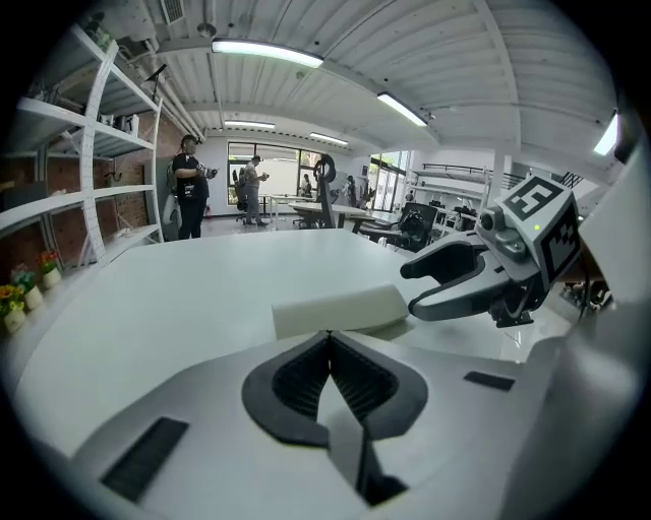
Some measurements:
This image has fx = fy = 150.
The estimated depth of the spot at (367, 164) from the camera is 5420mm.
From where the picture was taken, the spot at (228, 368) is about 66mm away.
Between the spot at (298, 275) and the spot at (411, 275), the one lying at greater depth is the spot at (298, 275).
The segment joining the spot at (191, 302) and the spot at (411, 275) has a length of 313mm.
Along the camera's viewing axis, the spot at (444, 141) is 2778mm out.
